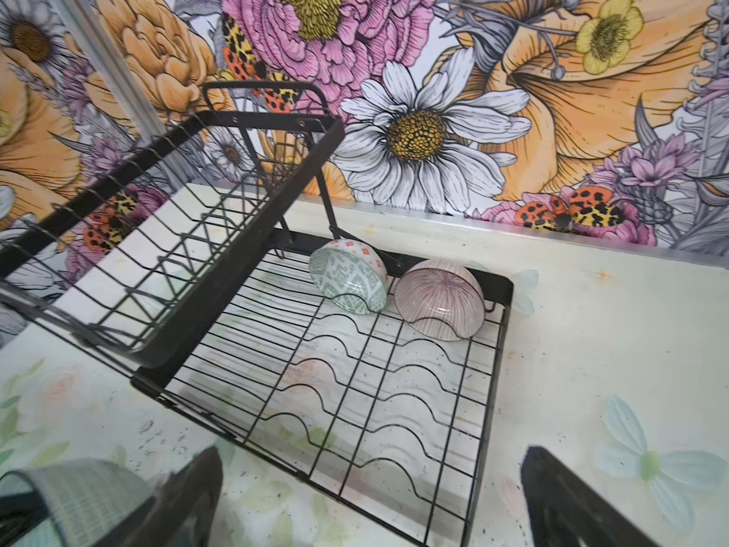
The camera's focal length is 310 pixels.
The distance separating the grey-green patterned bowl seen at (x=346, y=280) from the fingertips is 38.1 cm.
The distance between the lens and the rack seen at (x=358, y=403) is 38.1 cm.
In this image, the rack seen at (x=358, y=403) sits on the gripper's left.
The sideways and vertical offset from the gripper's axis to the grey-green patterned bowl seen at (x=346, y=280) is 3.6 cm left and 11.1 cm down.
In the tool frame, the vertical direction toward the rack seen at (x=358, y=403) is down.
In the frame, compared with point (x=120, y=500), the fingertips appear higher.
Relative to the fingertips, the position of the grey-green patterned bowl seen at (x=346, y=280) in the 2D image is higher.
